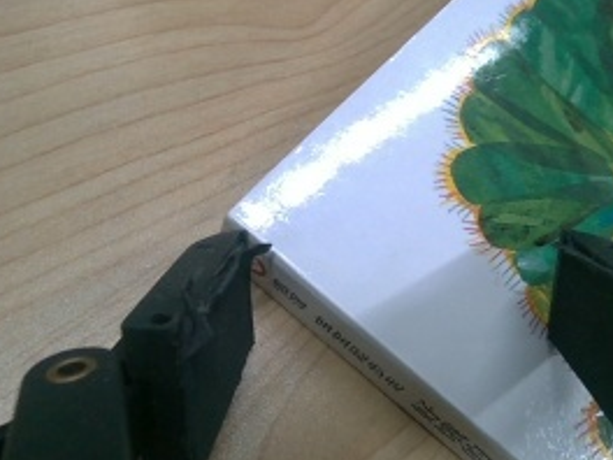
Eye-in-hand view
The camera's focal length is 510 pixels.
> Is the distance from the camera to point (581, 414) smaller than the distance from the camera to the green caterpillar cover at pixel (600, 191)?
Yes.
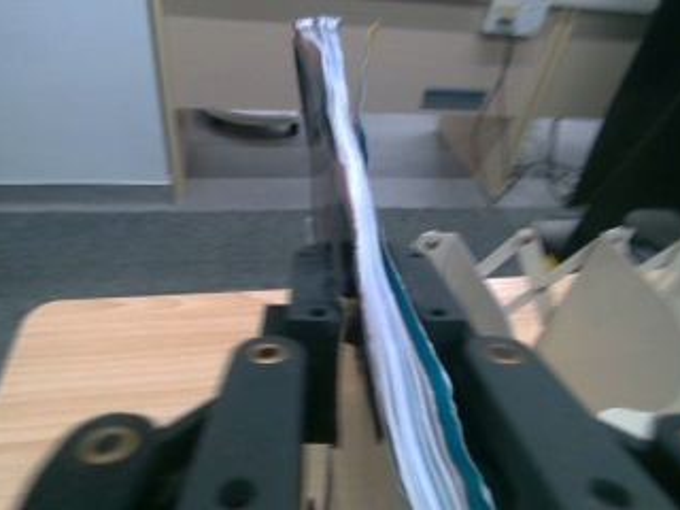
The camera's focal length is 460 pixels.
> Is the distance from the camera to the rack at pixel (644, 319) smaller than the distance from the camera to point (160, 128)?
Yes.
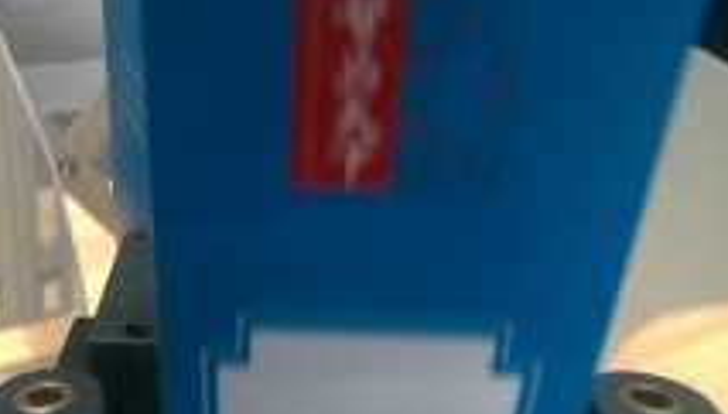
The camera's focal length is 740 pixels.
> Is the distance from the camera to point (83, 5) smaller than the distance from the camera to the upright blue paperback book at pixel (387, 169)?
No.
